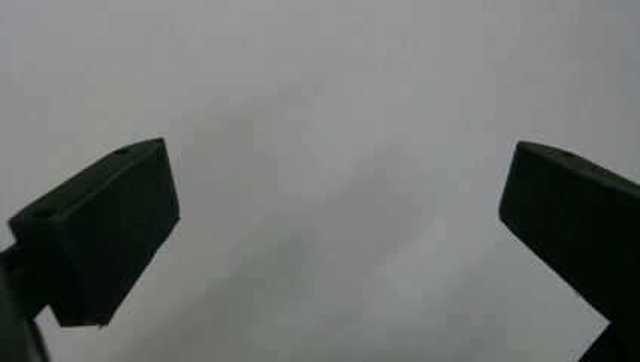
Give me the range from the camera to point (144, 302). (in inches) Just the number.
5.4
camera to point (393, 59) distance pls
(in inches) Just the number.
8.2
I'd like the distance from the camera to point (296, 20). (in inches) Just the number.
8.5
